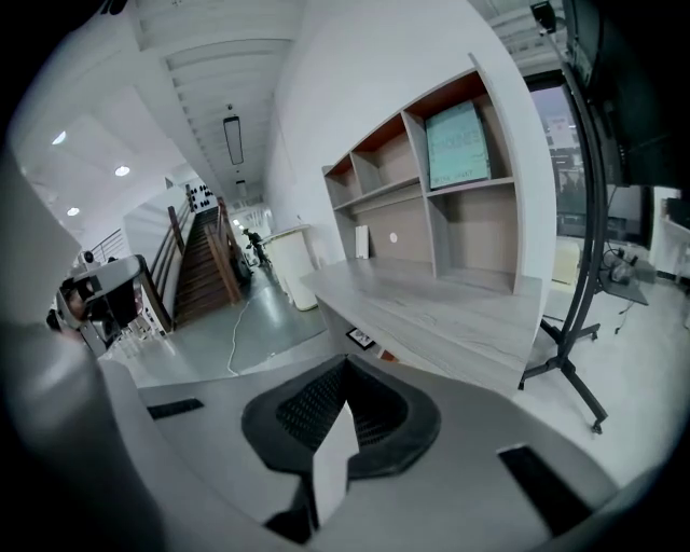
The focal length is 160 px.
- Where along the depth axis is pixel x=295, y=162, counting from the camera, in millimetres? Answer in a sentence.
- Pixel x=295, y=162 is at a depth of 1466mm.
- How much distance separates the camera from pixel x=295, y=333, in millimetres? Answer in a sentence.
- Seen from the camera, pixel x=295, y=333 lies at a depth of 1191mm.
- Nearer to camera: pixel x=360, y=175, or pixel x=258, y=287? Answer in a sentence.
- Out of pixel x=360, y=175 and pixel x=258, y=287, closest to the camera is pixel x=360, y=175.
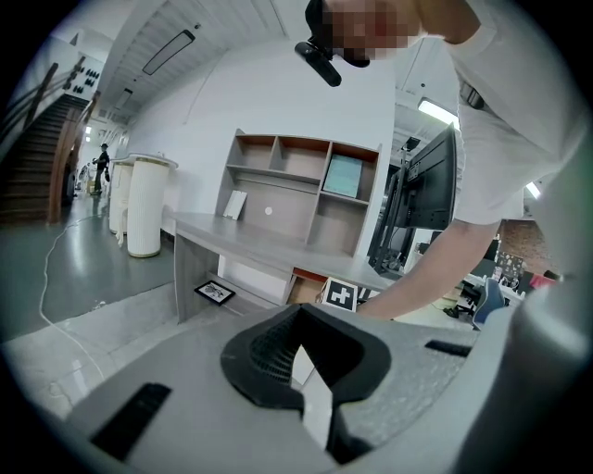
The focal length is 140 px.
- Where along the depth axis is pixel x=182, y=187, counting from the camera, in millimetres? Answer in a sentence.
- Pixel x=182, y=187 is at a depth of 1077mm.
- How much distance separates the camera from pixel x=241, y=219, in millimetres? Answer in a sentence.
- Seen from the camera, pixel x=241, y=219 lies at a depth of 933mm.
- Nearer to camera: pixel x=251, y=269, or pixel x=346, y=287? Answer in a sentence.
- Out of pixel x=251, y=269 and pixel x=346, y=287, closest to the camera is pixel x=346, y=287.
